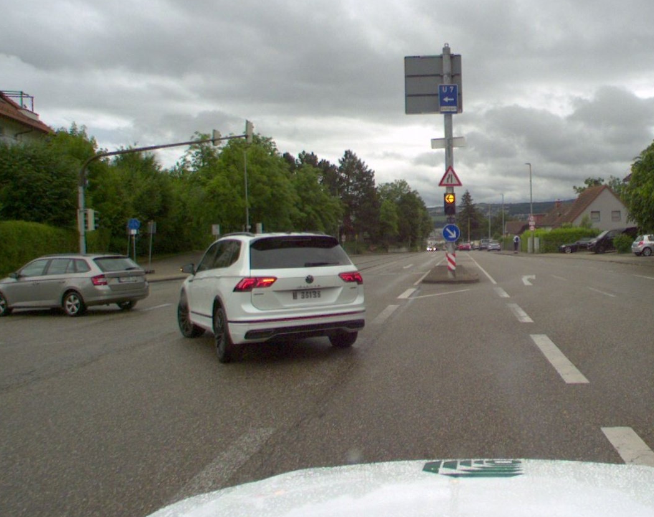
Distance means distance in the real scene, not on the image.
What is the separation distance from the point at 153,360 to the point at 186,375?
1571 mm

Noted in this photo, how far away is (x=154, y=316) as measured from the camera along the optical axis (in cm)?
1436

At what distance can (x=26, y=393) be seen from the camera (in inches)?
289

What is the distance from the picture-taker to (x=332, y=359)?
305 inches

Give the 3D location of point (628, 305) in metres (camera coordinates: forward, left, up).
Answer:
(11.77, -6.40, -1.01)

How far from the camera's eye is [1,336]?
1275 cm

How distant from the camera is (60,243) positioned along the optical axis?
36092mm

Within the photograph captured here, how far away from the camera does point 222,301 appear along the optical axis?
835 cm

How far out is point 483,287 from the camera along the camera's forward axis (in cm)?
1716

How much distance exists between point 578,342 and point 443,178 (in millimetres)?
12971

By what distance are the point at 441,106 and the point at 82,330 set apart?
12733 mm

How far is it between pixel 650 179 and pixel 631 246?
13.8 metres

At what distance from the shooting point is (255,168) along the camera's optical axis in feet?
160

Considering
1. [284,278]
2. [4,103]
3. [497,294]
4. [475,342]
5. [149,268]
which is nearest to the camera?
[284,278]

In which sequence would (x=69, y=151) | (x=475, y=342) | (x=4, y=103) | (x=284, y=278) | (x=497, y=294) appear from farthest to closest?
(x=4, y=103)
(x=69, y=151)
(x=497, y=294)
(x=475, y=342)
(x=284, y=278)

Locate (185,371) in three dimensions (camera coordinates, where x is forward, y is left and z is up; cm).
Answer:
(792, 156, -133)

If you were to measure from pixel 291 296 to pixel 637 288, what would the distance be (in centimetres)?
1214

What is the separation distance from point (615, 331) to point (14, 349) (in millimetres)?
9440

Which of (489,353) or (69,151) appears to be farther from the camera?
(69,151)

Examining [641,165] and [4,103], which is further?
[4,103]

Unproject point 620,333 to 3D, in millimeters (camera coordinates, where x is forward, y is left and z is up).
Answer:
(8268, -4363, -1123)

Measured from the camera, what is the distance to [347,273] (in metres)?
7.73

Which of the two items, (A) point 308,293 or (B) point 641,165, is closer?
(A) point 308,293
